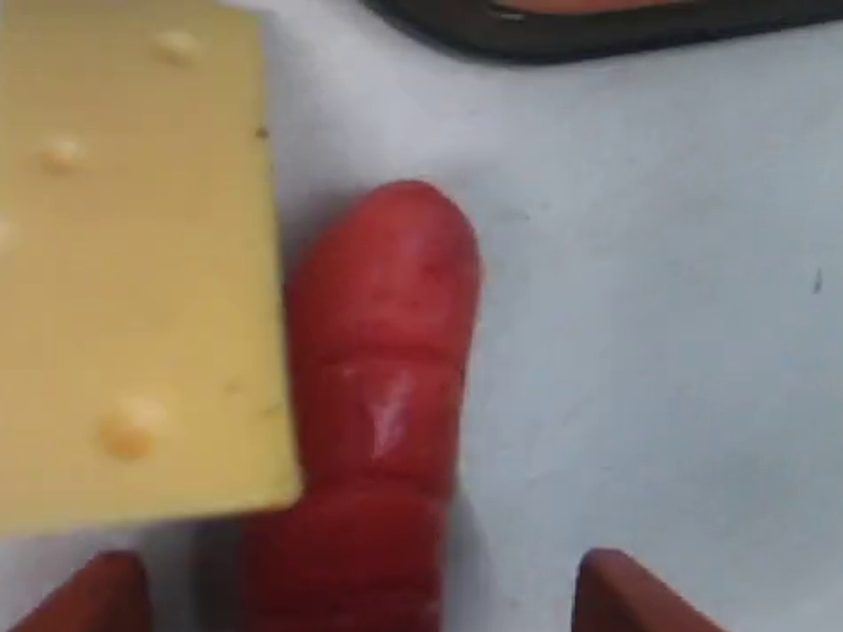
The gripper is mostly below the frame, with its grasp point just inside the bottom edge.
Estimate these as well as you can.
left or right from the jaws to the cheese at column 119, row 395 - Left.
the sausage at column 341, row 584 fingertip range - 1.1cm.
